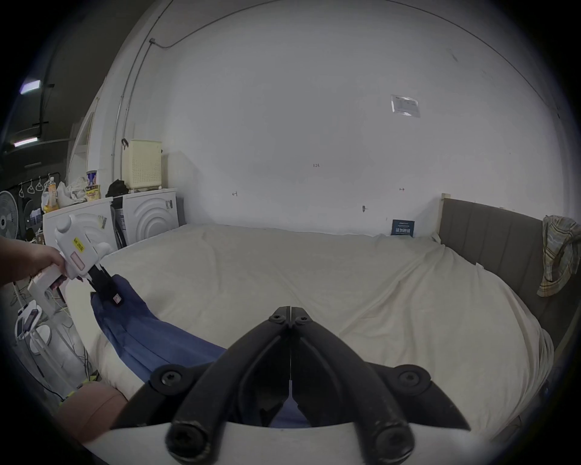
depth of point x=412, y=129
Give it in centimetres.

87.0 cm.

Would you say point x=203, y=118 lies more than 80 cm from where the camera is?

Yes

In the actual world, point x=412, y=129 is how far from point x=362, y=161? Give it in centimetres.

They're about 47.5 cm apart.

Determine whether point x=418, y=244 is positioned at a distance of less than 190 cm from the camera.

Yes

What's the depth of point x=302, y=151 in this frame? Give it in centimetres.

111.5 cm from the camera.

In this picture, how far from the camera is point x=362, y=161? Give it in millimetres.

Maybe 1031 mm.

